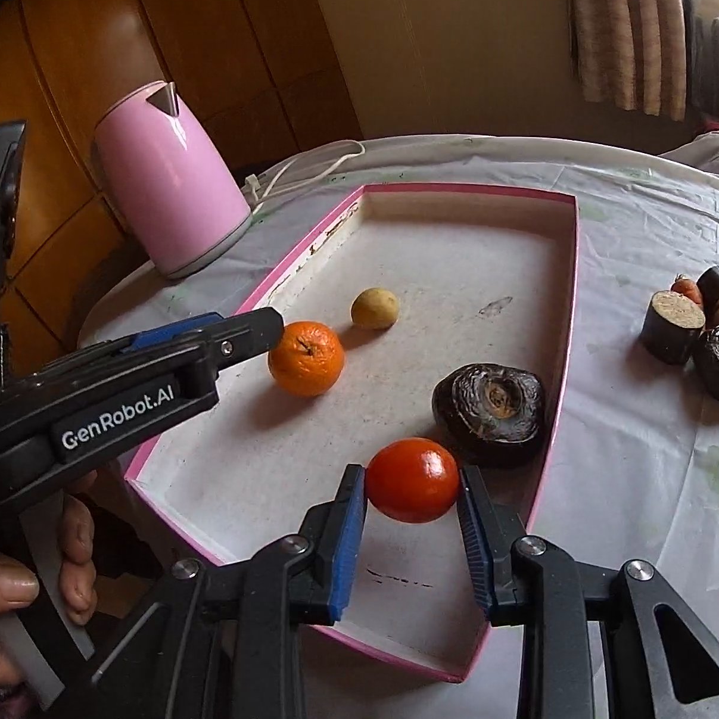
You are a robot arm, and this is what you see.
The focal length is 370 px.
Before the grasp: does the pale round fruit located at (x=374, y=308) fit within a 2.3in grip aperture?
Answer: yes
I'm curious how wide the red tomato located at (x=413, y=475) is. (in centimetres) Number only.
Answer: 3.0
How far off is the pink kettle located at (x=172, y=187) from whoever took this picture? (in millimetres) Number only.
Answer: 295
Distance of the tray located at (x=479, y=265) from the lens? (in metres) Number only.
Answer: 0.239
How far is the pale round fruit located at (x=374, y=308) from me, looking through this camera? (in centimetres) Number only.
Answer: 20.0
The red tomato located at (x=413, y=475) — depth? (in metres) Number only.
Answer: 0.111
